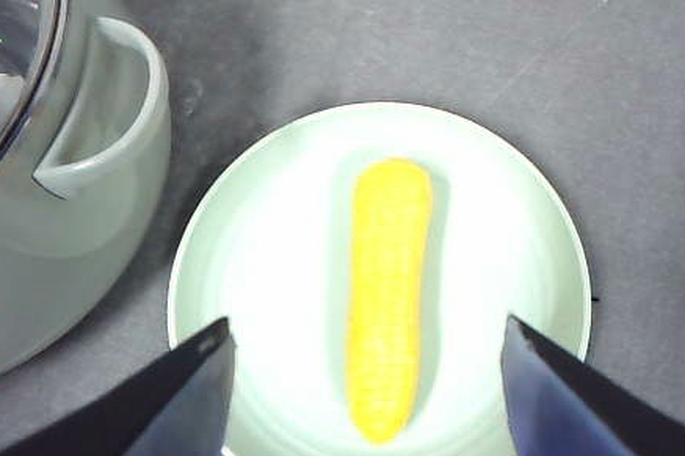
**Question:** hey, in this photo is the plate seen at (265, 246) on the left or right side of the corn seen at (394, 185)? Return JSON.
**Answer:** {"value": "left"}

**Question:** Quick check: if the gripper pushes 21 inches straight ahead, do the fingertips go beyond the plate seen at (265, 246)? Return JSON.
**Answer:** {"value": true}

